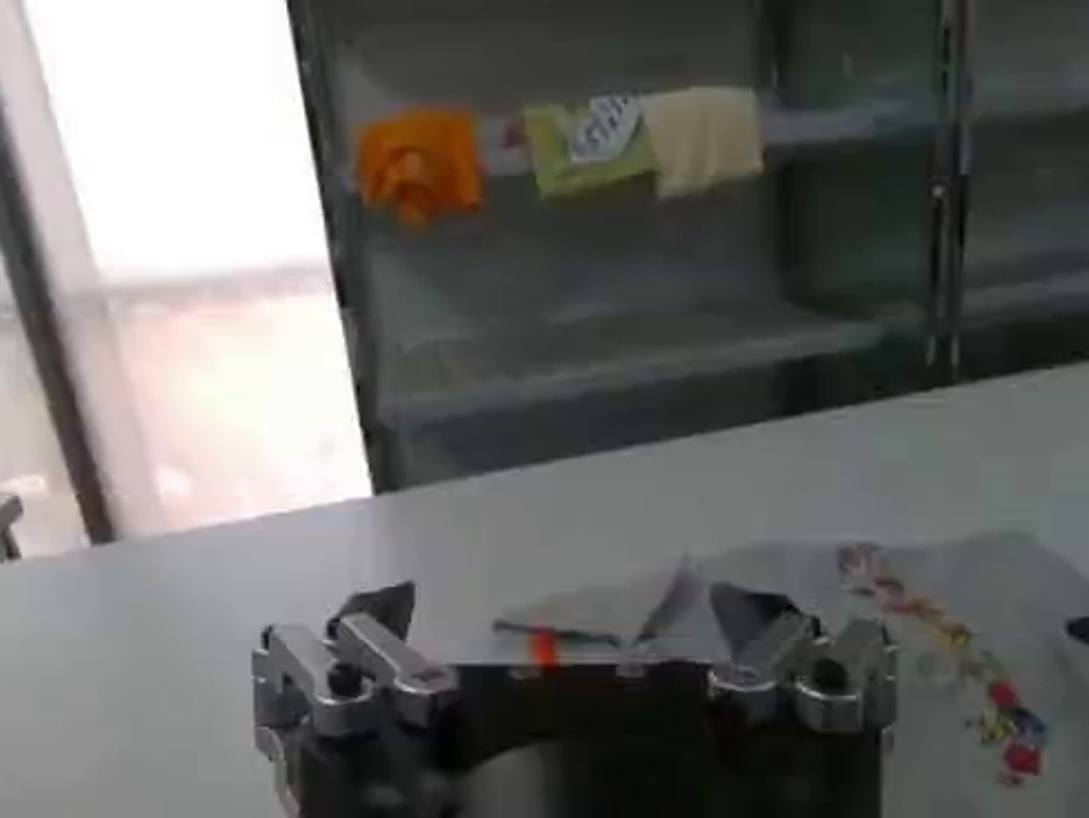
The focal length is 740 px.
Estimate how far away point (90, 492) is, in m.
1.720
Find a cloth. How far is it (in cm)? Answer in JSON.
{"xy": [703, 121], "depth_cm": 115.8}
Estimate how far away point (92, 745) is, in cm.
37.0
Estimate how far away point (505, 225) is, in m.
1.505
